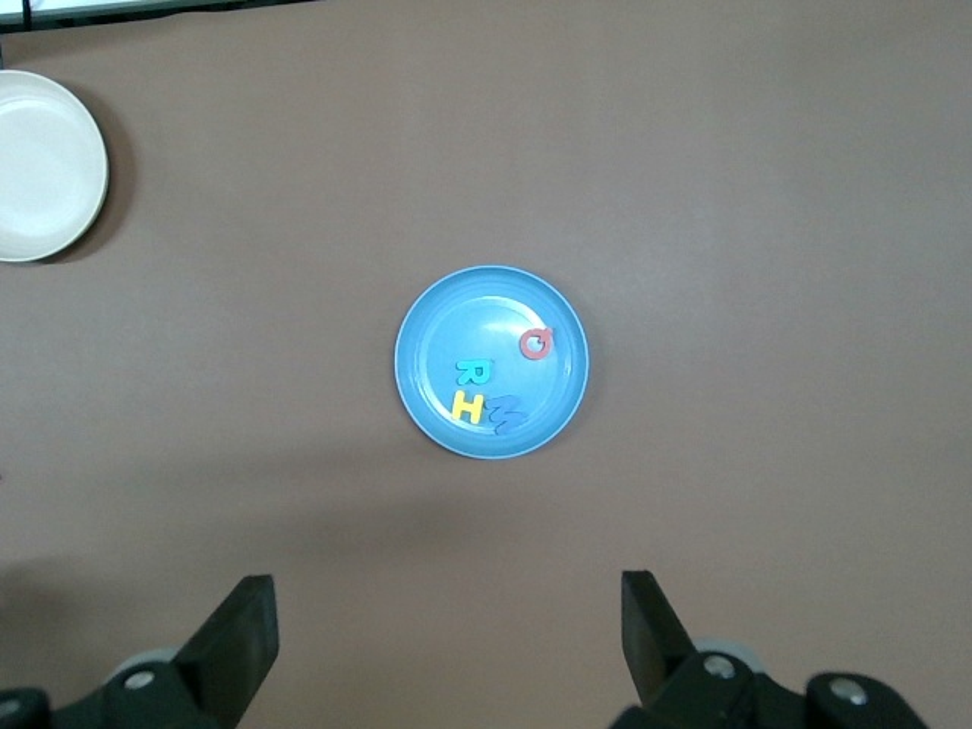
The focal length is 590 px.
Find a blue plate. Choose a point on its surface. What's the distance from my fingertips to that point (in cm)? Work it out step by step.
Where the fingertips would meet: at (450, 580), depth ≈ 16.4 cm
Blue plate: at (491, 348), depth ≈ 61.6 cm
Ahead = object depth − fingertip depth = 61.6 − 16.4 = 45.2 cm
Right of the fingertips ≈ 1.3 cm
Down from the fingertips ≈ -7.9 cm
Distance = √(ahead² + right² + down²) = √(45.2² + 1.3² + (-7.9)²) = 45.9 cm
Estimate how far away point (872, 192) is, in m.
0.599
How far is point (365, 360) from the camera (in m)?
0.627
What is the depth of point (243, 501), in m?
0.637
